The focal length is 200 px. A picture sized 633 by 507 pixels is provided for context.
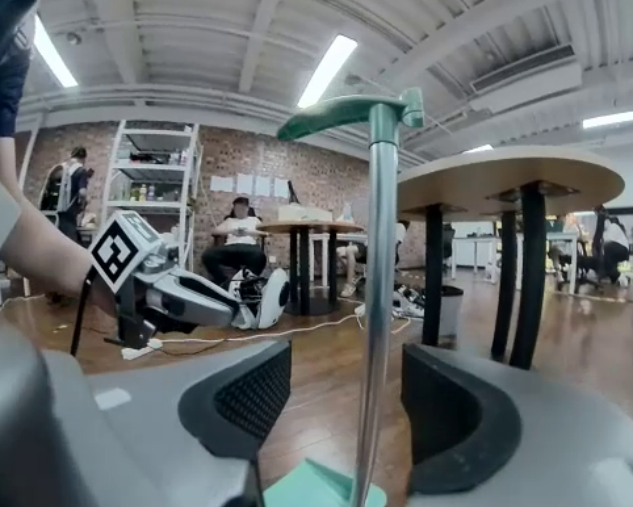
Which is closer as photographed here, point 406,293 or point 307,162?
point 406,293

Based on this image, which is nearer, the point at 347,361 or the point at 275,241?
the point at 347,361

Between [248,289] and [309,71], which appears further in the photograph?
[309,71]

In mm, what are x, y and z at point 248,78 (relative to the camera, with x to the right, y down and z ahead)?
(-882, -2051, 1869)

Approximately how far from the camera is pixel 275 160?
2864 mm

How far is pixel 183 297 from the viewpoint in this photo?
20.0cm

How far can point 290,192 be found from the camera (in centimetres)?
198.7

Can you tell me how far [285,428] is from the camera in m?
0.490

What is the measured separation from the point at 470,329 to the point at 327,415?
1.051m

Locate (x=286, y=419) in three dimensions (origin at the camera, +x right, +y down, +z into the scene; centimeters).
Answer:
(-11.0, 52.2, 52.9)

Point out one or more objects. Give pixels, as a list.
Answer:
- teal handle (349, 112)

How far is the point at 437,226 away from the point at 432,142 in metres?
3.319

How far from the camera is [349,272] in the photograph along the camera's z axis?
212.6 centimetres

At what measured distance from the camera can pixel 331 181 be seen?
3.235m

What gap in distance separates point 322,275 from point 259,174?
1.816 meters

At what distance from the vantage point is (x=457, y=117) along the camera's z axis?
2.105 metres

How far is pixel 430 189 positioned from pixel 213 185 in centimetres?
279.9

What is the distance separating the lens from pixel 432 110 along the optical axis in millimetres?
2424
